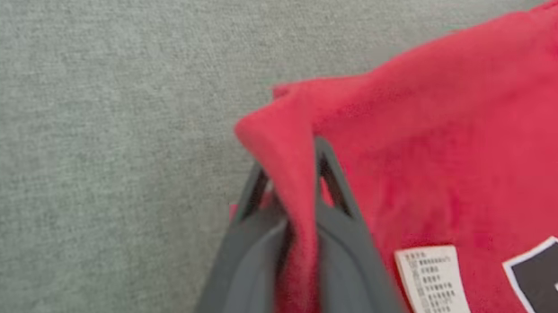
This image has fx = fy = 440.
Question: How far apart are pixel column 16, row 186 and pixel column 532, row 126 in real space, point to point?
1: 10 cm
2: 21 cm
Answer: 2

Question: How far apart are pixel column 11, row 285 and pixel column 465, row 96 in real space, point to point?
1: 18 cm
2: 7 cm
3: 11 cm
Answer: 1

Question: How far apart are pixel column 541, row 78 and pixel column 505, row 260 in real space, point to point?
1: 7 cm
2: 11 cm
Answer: 2

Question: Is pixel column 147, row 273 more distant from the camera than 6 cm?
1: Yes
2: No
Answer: 1

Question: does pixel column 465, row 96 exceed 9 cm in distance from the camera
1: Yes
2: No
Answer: 1

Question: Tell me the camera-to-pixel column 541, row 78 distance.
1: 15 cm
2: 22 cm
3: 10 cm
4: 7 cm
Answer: 2

